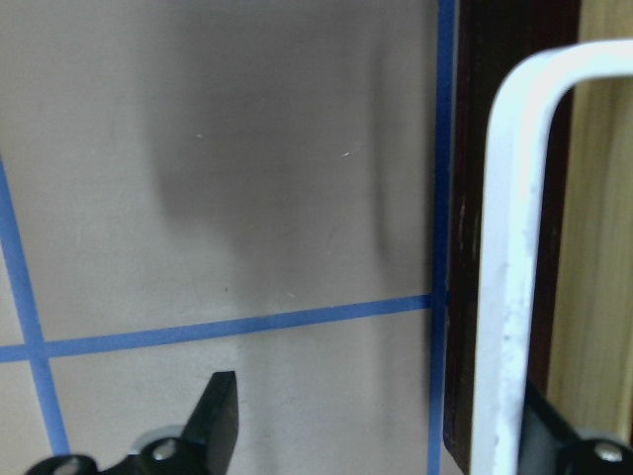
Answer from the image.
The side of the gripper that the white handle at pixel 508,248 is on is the right.
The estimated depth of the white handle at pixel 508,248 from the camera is 0.13 m.
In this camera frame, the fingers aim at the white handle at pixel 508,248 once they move up.
